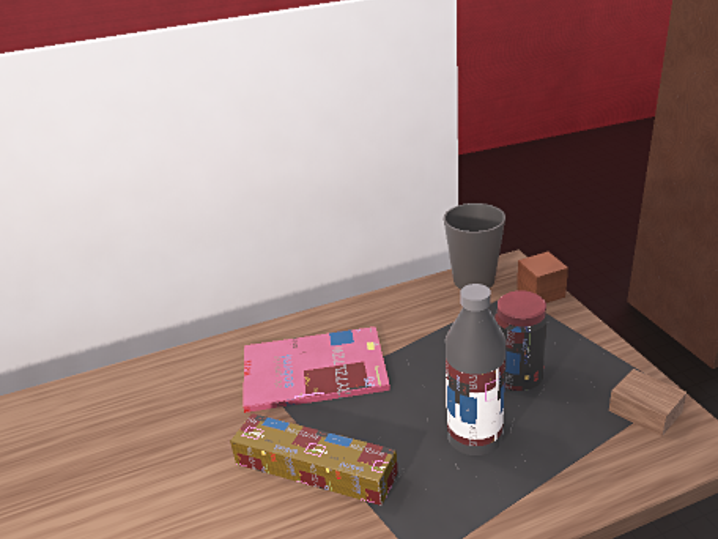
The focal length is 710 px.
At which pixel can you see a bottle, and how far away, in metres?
(474,375), 0.722 metres

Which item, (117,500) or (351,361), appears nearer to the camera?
(117,500)

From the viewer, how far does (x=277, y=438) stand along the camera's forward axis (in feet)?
2.565

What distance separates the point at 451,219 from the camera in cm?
105.8

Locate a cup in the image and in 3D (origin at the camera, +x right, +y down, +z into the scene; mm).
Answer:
[474, 246], at (165, -32, 1006)

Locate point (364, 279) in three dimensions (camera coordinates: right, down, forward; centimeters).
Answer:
(1.1, 2.0, 137.0)

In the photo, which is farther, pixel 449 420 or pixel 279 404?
pixel 279 404

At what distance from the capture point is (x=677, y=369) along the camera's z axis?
6.408ft

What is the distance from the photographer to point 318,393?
34.79 inches

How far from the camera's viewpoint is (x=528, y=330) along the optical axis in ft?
2.662

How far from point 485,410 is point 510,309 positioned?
132 millimetres

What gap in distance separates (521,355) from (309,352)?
28.9 centimetres

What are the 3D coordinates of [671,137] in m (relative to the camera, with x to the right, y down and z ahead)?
(0.836, -0.352, 1.877)

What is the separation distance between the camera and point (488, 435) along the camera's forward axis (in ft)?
2.526

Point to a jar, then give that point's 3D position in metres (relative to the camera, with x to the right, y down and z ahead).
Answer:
(523, 338), at (0.192, 0.080, 0.815)

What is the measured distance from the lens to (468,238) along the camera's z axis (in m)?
1.000

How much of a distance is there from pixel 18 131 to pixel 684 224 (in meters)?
1.628

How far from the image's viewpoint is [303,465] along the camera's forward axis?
75.5cm

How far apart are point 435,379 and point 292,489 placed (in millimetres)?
237

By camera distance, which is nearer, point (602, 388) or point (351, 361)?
point (602, 388)

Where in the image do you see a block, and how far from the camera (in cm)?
(542,276), 99.0 cm
